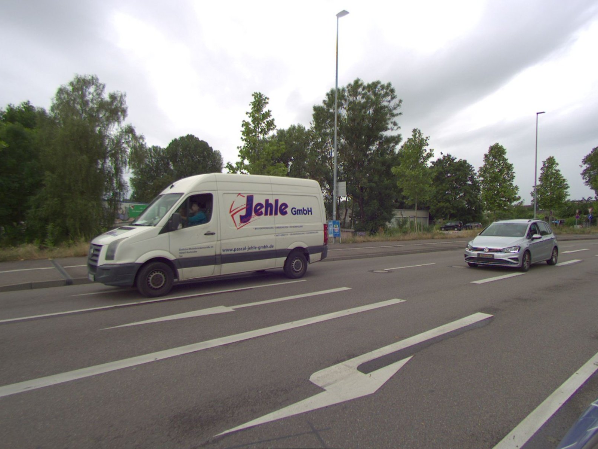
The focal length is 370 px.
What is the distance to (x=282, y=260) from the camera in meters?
9.50

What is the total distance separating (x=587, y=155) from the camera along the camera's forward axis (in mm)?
65360

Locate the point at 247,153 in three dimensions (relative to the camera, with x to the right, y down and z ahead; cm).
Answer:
(-256, -339, 1853)

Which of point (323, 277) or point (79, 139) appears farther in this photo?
point (79, 139)

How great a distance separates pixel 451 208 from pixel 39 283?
75.4 metres

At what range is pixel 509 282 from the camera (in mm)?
8797

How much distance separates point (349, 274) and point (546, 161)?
139 ft

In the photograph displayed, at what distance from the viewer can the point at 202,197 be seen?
31.0ft

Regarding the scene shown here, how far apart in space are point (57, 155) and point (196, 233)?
31.3m

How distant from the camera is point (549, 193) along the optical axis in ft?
137

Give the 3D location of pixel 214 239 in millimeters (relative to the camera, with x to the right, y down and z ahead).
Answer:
(-1867, 314, 8257)

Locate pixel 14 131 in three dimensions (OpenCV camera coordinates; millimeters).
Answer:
(-26308, -8220, 34624)

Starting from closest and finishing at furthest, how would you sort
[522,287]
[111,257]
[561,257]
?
[111,257]
[522,287]
[561,257]

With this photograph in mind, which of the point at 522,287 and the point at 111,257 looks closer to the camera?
the point at 111,257

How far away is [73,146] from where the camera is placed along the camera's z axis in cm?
3398

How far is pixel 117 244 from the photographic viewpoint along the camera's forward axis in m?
7.29

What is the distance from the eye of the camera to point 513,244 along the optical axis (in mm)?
11028

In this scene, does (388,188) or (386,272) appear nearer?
(386,272)

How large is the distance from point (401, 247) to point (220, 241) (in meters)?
12.5

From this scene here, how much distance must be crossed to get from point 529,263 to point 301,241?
23.3 ft

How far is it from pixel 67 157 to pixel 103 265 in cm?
2992

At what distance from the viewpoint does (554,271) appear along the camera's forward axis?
10.8 meters

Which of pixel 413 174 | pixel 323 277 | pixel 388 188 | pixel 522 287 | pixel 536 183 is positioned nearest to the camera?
pixel 522 287
